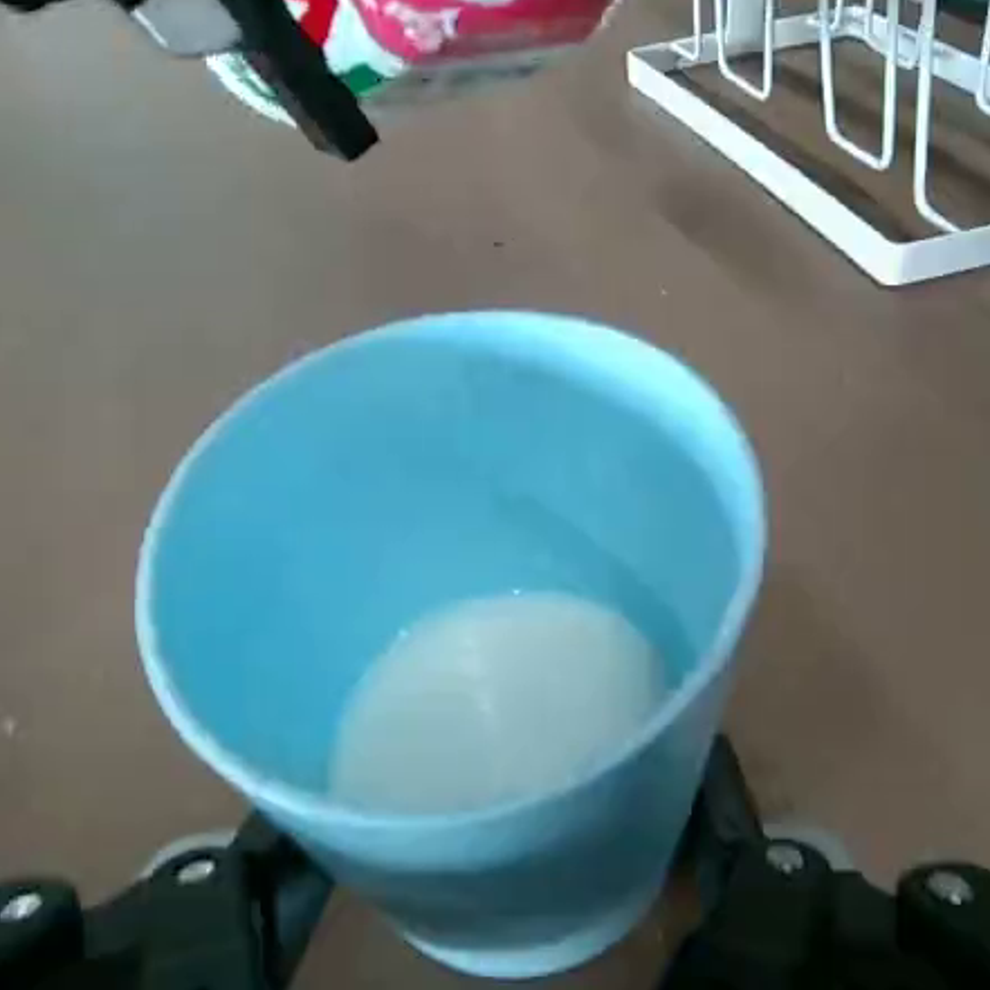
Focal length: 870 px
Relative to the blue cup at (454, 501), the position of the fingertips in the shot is lower.
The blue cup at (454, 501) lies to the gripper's left.
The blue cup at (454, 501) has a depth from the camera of 14.7 centimeters.
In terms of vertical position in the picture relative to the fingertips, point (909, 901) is further down.
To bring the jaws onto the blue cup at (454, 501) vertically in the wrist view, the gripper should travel 4.8 centimeters up.
